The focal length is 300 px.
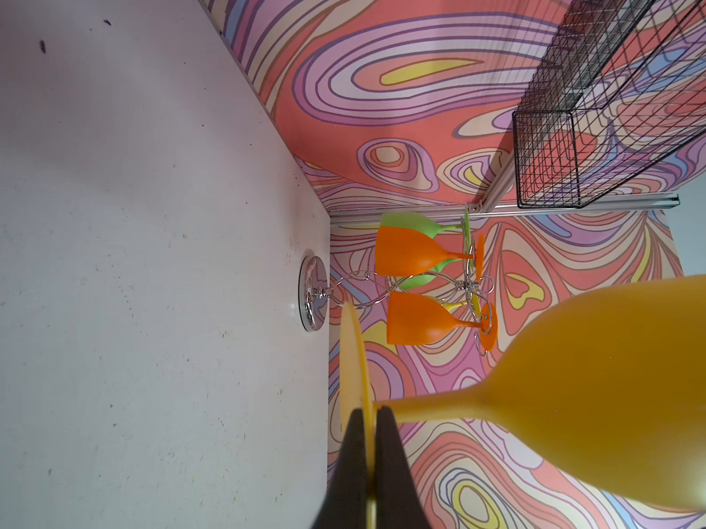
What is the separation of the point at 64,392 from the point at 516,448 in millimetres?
861

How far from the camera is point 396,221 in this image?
520mm

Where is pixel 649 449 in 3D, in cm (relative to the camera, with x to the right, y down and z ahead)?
(9.2, 5.4, 8.9)

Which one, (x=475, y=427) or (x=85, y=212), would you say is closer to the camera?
(x=85, y=212)

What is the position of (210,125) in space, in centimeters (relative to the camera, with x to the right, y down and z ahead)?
(-14.6, -13.3, 30.7)

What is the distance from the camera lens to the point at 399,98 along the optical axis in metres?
0.483

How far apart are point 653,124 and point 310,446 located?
35.08 inches

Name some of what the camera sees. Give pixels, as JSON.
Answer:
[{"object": "chrome wine glass rack", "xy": [312, 293]}]

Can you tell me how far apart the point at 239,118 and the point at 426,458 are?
2.617 feet

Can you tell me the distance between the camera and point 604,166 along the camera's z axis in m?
0.679

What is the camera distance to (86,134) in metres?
0.186

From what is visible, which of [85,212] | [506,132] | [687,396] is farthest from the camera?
[506,132]

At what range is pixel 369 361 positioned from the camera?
2.683 feet

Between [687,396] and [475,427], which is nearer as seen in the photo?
[687,396]

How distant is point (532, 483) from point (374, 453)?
2.872ft

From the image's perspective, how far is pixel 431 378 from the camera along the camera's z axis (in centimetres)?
78.0

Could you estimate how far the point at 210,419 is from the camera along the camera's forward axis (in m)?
0.294

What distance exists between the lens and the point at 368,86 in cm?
45.8
